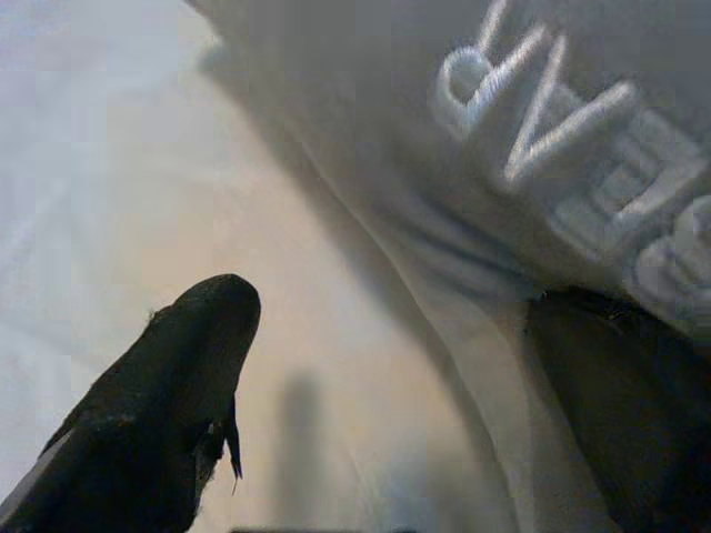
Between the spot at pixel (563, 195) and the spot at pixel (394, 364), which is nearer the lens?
the spot at pixel (563, 195)
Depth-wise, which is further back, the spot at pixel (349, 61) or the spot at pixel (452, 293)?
the spot at pixel (452, 293)
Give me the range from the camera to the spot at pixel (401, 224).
10.6 cm
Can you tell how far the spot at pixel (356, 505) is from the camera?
15.9 cm
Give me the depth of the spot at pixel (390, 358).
17.7 cm
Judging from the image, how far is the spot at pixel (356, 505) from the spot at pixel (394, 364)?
5.1 cm
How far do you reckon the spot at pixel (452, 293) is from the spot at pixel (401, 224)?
2.1 cm
